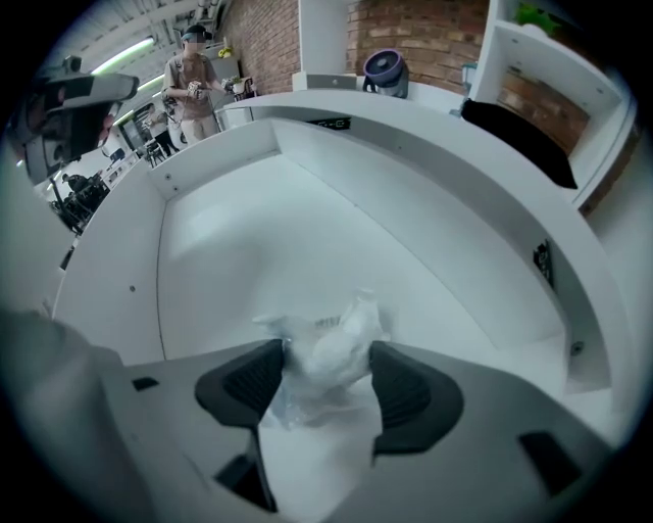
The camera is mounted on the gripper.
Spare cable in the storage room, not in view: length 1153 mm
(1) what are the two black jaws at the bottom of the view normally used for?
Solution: They're normally used for gripping and holding objects.
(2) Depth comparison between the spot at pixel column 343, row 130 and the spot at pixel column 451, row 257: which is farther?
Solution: the spot at pixel column 343, row 130
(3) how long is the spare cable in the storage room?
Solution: The spare cable is 1153 mm long.
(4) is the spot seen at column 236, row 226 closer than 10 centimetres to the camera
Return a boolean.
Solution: false
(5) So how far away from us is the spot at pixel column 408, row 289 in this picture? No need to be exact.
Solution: 14 centimetres
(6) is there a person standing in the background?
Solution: Yes, at the upper left.
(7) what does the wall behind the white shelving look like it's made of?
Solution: It looks like it's made of brick.
